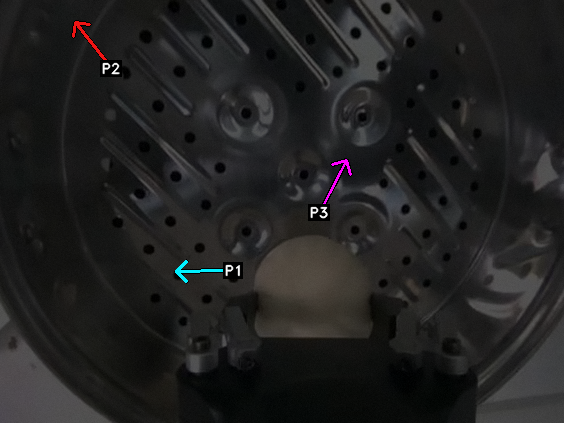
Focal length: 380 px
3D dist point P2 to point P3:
157 mm
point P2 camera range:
178 mm
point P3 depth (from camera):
231 mm
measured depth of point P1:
239 mm
